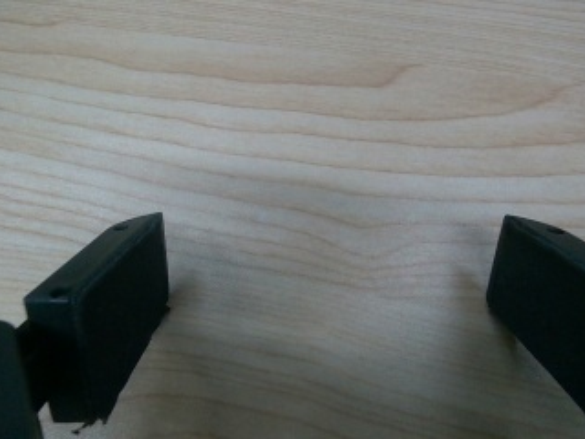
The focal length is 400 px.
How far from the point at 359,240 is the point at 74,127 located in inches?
3.84

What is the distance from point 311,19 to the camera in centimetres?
15.2

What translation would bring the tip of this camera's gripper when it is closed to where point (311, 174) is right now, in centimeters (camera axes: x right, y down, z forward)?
(-0.2, -2.0, 0.6)

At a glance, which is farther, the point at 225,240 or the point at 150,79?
the point at 150,79

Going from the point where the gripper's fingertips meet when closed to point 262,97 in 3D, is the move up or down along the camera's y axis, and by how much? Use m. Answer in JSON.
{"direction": "up", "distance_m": 0.047}

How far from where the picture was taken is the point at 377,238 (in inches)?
4.29

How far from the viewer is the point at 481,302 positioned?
0.101 metres

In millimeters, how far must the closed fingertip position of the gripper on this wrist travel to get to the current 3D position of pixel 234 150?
39

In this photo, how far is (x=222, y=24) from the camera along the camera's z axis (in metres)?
0.150

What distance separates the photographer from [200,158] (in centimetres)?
12.1

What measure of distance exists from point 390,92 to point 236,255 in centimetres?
7.6

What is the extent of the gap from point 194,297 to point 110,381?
36 mm

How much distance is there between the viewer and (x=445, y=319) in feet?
0.325

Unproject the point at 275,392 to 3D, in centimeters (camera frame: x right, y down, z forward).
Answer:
(-0.4, 4.0, 9.1)

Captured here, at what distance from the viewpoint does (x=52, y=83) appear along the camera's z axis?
0.136 meters

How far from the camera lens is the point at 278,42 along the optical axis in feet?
0.477

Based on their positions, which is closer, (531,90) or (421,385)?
(421,385)

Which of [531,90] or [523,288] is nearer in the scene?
[523,288]

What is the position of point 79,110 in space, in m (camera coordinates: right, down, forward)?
(-0.071, -0.036, 0.130)

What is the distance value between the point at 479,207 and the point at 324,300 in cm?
5.3

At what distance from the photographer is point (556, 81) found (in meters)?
0.136

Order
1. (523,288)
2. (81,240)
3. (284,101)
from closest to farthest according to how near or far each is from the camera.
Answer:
(523,288)
(81,240)
(284,101)

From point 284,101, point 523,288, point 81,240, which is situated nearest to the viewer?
point 523,288

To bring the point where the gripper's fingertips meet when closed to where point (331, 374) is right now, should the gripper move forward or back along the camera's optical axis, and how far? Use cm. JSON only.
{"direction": "back", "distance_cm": 1.9}

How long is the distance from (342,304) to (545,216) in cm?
6.4

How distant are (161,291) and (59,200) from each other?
0.153ft

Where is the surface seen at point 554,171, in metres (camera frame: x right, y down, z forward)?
(0.079, -0.015, 0.119)
